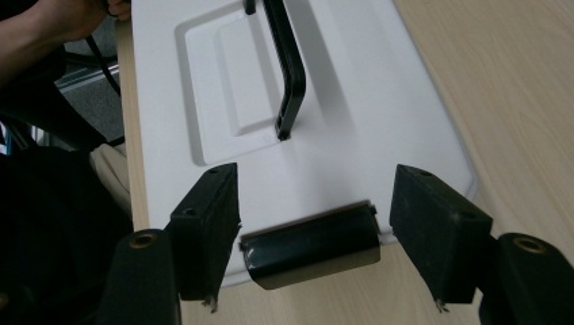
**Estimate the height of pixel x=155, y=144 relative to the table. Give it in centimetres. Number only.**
15

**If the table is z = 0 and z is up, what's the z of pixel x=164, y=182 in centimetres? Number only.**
15

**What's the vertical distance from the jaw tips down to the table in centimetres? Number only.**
19

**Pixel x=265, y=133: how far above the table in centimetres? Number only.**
14

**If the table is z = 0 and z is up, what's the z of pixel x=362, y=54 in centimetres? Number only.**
15

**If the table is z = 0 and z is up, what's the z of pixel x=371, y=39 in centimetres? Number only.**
15

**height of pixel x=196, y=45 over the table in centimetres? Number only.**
14

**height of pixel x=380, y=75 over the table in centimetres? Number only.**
15

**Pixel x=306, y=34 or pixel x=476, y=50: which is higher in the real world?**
pixel x=306, y=34

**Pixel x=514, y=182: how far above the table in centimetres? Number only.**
0

